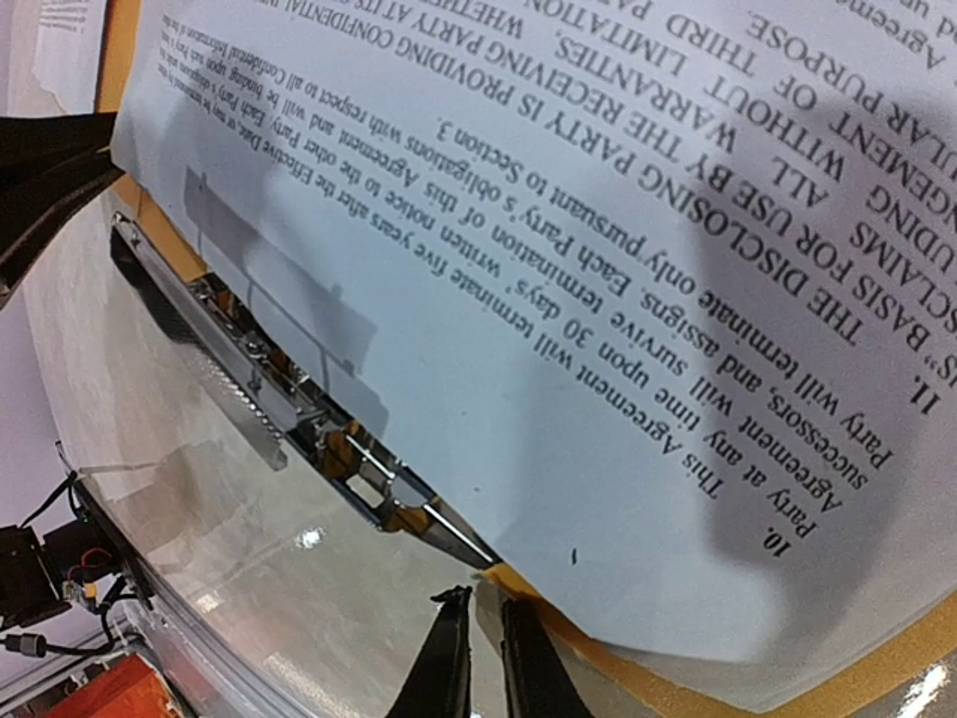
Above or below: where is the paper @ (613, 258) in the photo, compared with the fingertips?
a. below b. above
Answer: b
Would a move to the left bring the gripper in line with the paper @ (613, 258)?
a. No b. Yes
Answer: a
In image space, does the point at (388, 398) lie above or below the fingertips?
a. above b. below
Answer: a
